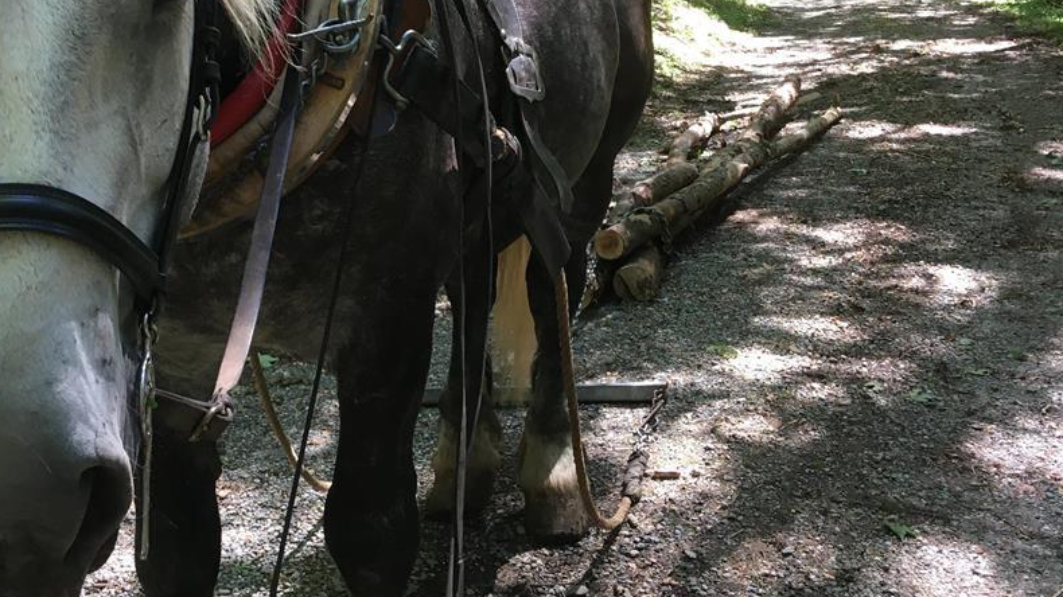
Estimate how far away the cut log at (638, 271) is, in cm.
528.9
